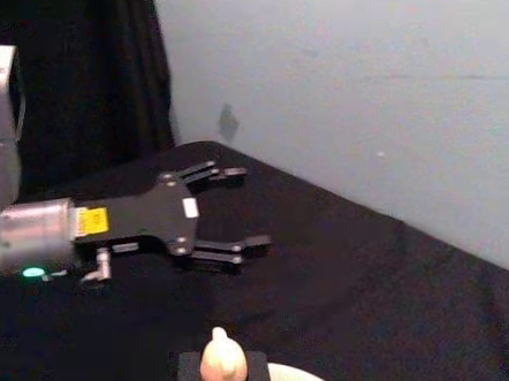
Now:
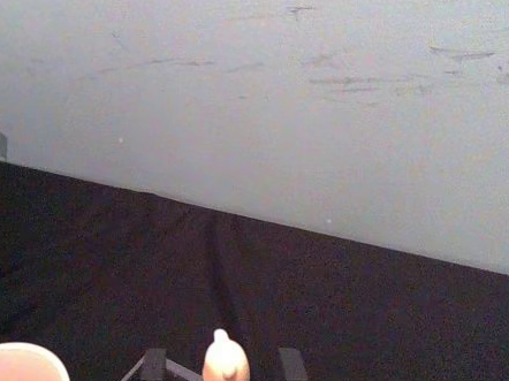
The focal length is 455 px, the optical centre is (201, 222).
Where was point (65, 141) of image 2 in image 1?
[307, 141]
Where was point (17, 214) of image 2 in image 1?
[245, 206]
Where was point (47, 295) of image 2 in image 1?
[283, 306]
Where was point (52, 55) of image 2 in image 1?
[330, 51]
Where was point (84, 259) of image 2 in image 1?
[323, 276]
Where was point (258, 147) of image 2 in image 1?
out of view
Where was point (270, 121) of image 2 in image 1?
out of view
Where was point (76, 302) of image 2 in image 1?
[318, 324]
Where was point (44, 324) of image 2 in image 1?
[282, 338]
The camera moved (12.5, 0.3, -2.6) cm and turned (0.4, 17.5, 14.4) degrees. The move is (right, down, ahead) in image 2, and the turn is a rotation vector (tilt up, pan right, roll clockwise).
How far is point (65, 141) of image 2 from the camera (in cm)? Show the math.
In image 1: (307, 141)
Lens distortion: small
Corrected for the turn = (307, 141) rotated by (-0.4, -17.5, -14.4) degrees = (145, 139)
Shift in x = 145 - 65 = 80 px
Pixels from centre = 145 - 201 = -56 px
Depth = (focal length * move right - pixels from centre * move ahead) / shift = (455 * 12.5 - (-56) * (-2.6)) / 80 = (5687.5 - 145.6) / 80 = 5541.9 / 80 = 69.3 cm
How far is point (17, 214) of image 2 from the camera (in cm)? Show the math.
In image 1: (245, 206)
Lens distortion: small
Corrected for the turn = (245, 206) rotated by (-0.4, -17.5, -14.4) degrees = (101, 216)
Shift in x = 101 - 17 = 84 px
Pixels from centre = 101 - 201 = -100 px
Depth = (focal length * move right - pixels from centre * move ahead) / shift = (455 * 12.5 - (-100) * (-2.6)) / 84 = (5687.5 - 260) / 84 = 5427.5 / 84 = 64.6 cm
